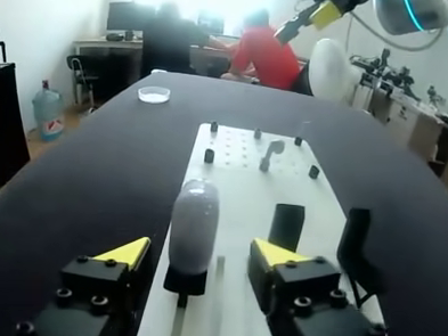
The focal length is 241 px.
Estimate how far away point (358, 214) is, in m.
0.143
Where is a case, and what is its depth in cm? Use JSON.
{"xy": [192, 227], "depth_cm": 10.8}
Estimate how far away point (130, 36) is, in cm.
205.7
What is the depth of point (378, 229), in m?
0.181
